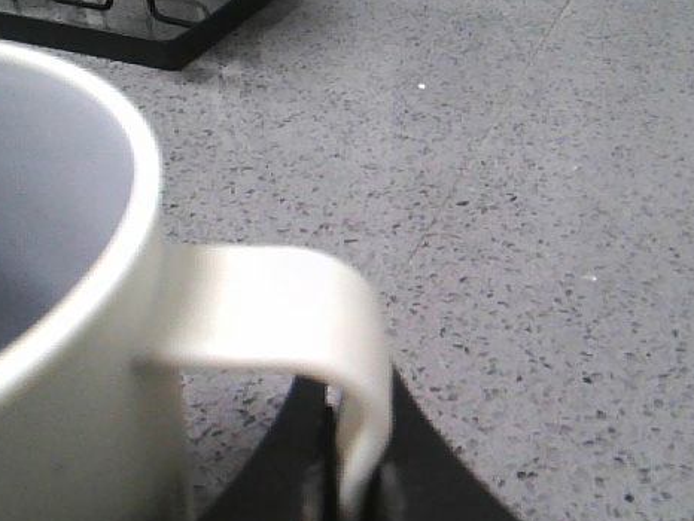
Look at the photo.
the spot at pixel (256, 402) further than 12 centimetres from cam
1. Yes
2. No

1

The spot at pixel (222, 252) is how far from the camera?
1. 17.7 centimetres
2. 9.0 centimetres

2

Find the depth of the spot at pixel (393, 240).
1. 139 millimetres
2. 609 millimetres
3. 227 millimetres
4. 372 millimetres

3

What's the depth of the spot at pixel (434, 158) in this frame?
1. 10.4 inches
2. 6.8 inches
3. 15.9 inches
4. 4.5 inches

1

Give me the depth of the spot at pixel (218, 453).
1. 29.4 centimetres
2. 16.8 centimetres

2

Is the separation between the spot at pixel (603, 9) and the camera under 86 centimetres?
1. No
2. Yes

2

